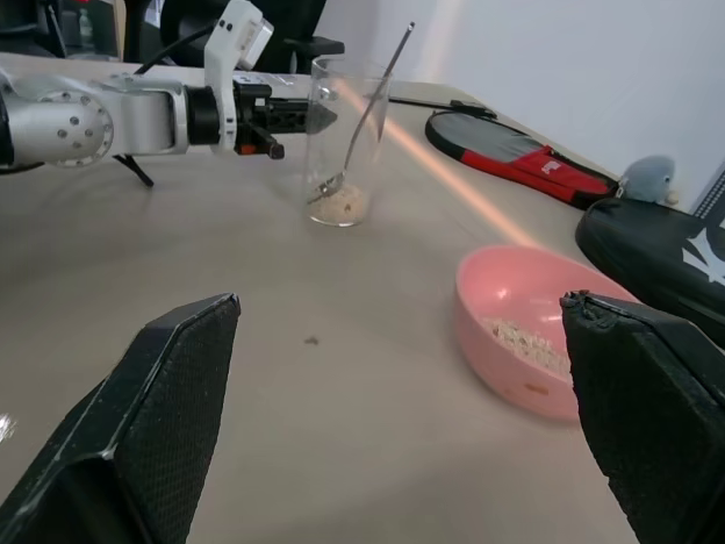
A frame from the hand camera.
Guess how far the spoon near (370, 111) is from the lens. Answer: The camera's distance to the spoon near (370, 111) comes out to 362 millimetres.
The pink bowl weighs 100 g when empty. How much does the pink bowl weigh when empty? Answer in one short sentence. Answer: The empty pink bowl weighs 100 g.
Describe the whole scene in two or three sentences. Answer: Two dark gripper jaws are open over a pale tabletop, with a pink bowl of flaky, pale food near the right jaw. Further back, a white and silver robot arm reaches its gripper to a clear glass that has a metal utensil and some of the same kind of food in it. Red, grey and black cases and a small grey-blue toy lie along the right side by a white wall.
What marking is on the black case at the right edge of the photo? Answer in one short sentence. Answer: It has a white emblem with pointed shapes on it.
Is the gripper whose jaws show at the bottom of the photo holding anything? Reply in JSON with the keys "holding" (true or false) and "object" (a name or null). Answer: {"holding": false, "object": null}
